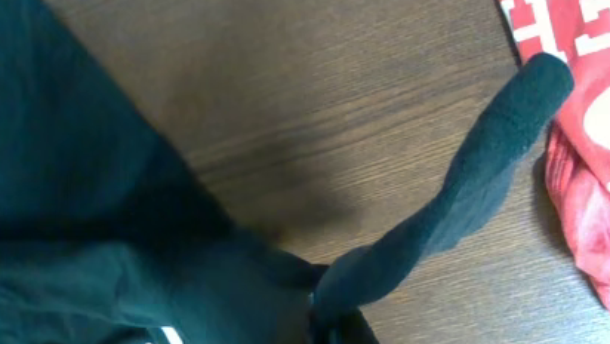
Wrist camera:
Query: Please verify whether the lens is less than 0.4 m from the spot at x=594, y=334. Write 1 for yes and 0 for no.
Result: 1
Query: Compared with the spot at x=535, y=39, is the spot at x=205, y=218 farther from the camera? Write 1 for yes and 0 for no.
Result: 1
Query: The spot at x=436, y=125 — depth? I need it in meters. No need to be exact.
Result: 0.31 m.
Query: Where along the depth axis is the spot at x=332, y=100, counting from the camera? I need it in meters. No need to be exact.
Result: 0.33 m.
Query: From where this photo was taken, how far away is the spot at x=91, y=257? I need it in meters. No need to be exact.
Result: 0.37 m.
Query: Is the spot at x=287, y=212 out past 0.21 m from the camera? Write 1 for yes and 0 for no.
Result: 1
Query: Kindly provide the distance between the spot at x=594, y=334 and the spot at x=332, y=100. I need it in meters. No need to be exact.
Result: 0.22 m.
